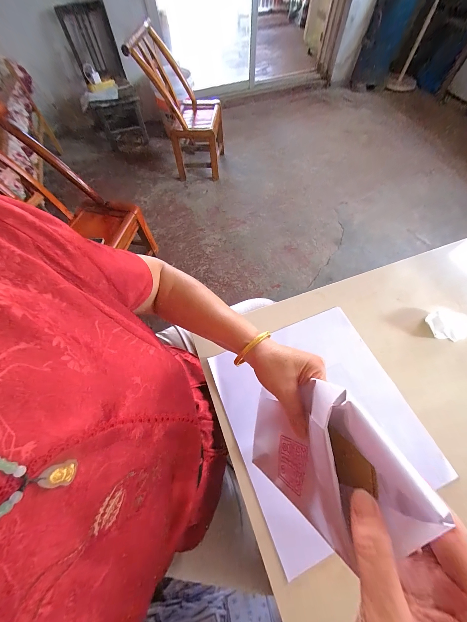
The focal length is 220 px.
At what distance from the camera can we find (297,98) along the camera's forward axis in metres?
1.948

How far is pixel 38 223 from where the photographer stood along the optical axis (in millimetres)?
196

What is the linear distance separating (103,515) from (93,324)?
0.152 meters

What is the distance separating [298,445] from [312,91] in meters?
2.809

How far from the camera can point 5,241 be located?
0.560 ft

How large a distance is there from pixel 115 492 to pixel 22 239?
0.220m

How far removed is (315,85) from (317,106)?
17.0 centimetres

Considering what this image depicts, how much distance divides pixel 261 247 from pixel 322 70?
1849 mm

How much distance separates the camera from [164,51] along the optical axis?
1228 millimetres

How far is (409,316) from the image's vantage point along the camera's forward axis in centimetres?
48.8

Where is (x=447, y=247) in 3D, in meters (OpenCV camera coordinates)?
(0.526, -0.156, 0.548)

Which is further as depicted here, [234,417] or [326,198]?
[326,198]

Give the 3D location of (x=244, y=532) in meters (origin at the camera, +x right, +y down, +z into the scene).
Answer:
(0.021, 0.428, 0.431)

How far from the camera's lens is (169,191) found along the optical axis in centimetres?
153.7

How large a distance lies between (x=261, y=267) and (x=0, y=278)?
1.270 m

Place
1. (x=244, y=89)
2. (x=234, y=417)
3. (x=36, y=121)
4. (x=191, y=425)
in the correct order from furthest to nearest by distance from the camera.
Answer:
1. (x=244, y=89)
2. (x=36, y=121)
3. (x=234, y=417)
4. (x=191, y=425)

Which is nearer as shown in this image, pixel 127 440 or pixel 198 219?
pixel 127 440

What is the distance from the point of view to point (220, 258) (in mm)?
1362

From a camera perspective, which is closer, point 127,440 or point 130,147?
point 127,440

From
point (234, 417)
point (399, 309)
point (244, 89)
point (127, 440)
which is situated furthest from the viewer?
point (244, 89)

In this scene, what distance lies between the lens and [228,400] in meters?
0.404

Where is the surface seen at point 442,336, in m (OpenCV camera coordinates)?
(0.428, 0.052, 0.457)

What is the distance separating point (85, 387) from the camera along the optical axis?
0.180 m
